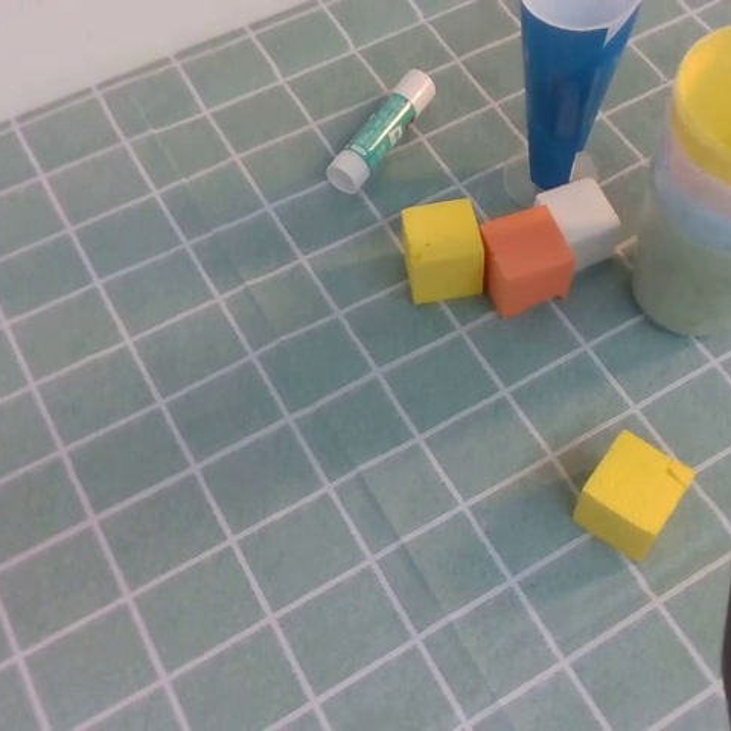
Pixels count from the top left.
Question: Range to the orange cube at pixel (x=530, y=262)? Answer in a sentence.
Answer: The orange cube at pixel (x=530, y=262) sits about 17.2 in away.

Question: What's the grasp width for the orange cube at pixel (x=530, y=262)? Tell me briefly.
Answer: roughly 1.6 in

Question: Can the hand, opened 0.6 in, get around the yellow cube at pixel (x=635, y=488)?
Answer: no

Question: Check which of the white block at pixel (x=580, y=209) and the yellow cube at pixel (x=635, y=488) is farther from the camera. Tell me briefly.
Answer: Looks like the white block.

